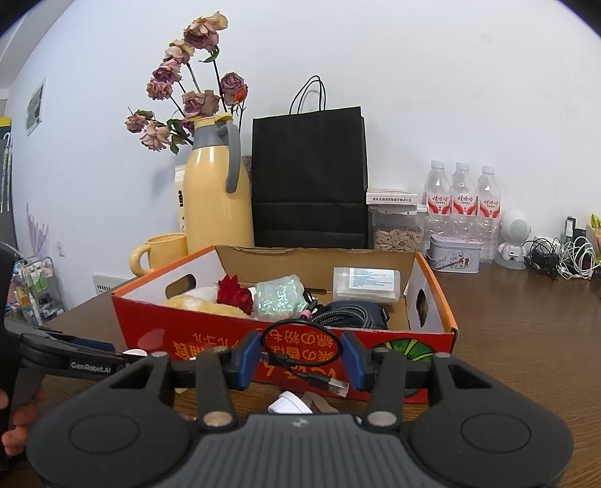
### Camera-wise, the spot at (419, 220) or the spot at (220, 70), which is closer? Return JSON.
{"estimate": "spot at (419, 220)"}

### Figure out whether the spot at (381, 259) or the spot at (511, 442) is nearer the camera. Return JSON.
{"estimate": "spot at (511, 442)"}

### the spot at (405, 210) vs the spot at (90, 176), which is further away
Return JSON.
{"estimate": "spot at (90, 176)"}

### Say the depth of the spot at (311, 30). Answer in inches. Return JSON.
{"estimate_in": 21.0}

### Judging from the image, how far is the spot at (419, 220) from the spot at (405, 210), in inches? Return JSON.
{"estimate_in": 1.5}

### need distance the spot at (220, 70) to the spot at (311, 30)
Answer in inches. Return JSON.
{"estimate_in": 11.2}

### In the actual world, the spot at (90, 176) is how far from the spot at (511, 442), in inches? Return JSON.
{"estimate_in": 54.8}

